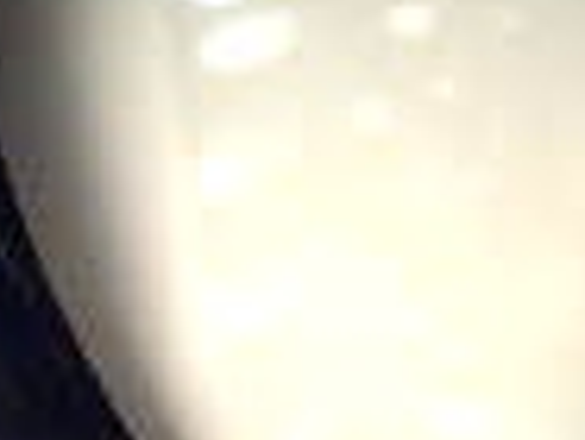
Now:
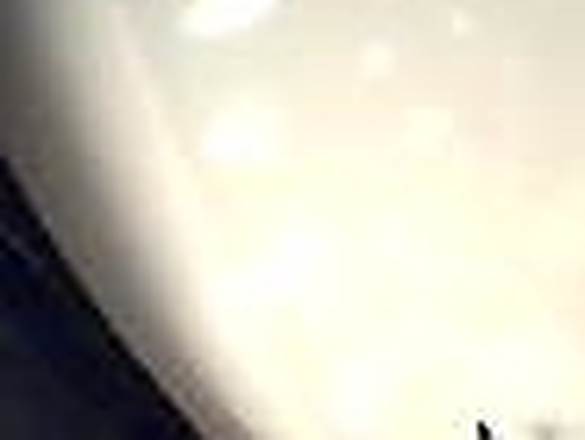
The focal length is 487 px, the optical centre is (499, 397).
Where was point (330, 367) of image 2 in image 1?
[301, 412]
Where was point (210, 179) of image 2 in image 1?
[213, 217]
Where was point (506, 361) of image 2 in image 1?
[479, 421]
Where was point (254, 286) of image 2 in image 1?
[238, 325]
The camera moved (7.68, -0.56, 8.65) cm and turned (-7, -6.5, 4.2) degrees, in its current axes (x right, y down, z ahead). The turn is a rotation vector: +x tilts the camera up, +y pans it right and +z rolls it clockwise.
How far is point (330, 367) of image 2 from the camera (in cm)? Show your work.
Same point in image 1: (301, 412)
Lens distortion: too large to triangulate
Depth ≈ 165.8 cm
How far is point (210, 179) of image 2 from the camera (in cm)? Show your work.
Same point in image 1: (213, 217)
Lens distortion: too large to triangulate
Depth ≈ 113.3 cm
